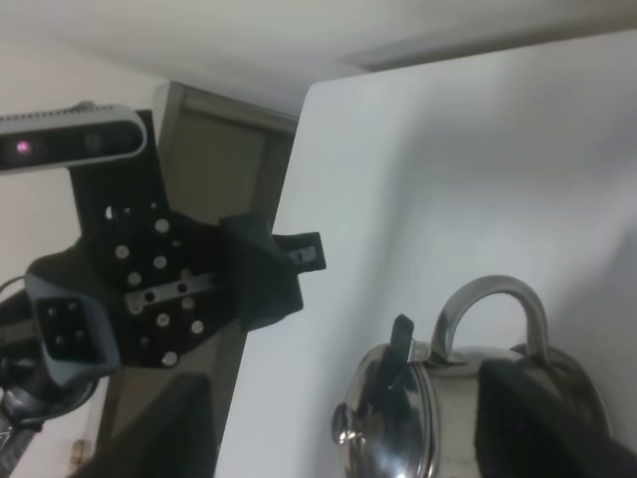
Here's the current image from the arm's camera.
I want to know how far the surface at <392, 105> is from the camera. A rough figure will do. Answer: roughly 54cm
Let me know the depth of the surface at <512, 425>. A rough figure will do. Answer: roughly 10cm
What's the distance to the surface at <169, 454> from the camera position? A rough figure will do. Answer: roughly 9cm
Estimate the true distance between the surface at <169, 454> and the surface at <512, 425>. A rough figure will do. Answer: roughly 6cm
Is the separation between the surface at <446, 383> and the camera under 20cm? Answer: no
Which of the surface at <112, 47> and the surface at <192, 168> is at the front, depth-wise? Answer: the surface at <112, 47>
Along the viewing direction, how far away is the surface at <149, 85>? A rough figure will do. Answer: roughly 94cm
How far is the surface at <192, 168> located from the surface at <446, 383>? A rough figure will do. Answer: roughly 79cm
